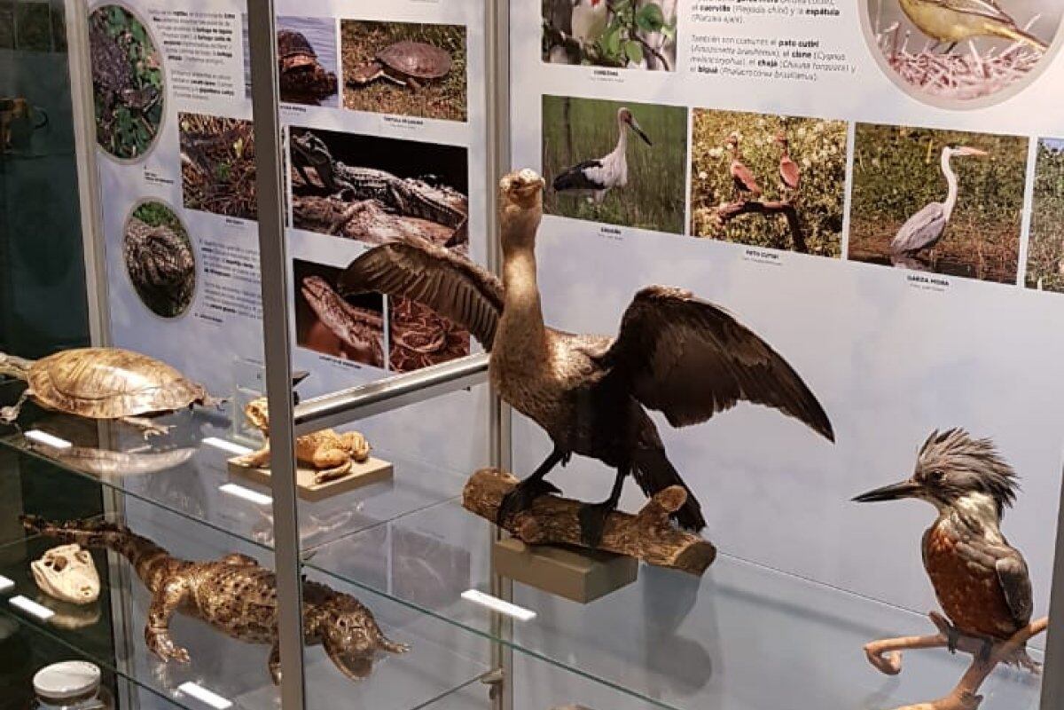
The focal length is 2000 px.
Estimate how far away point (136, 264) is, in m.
3.117
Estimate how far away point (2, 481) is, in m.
3.228
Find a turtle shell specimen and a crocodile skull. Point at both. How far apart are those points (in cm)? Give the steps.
Turtle shell specimen: pixel (111, 384), depth ≈ 302.6 cm
Crocodile skull: pixel (67, 575), depth ≈ 315.4 cm
Offset in the image plane ≈ 31.7 cm
Depth offset = 315.4 − 302.6 = 12.8 cm
Straight-line distance = √(offset in the image plane² + depth offset²) = √(31.7² + 12.8²) = 34.2 cm
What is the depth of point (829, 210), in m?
2.302
